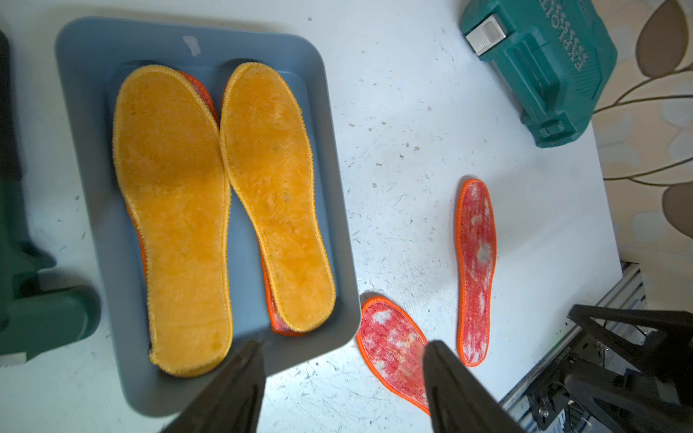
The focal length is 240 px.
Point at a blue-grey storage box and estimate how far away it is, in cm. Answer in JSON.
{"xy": [102, 47], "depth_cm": 18.2}
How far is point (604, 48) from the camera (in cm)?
37.8
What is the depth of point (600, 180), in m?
0.47
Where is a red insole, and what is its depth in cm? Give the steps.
Pixel: (475, 226)
Edge pixels: (474, 179), (478, 364)
Apparent size = sqrt((478 - 474)^2 + (364 - 179)^2) = 185 px
Actual size: about 24.4 cm
Distance = focal length * actual size / apparent size = 240 * 24.4 / 185 = 31.7 cm
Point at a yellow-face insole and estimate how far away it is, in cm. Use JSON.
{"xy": [167, 154], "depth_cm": 19.4}
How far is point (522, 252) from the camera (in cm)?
38.5
